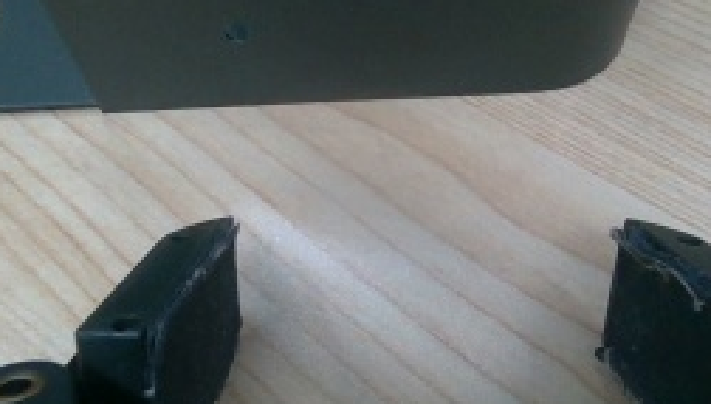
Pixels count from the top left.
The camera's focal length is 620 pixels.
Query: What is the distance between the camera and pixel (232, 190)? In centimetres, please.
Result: Depth: 12.3 centimetres.
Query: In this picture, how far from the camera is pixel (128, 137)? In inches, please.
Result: 5.1 inches.
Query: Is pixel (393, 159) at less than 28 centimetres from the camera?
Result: yes
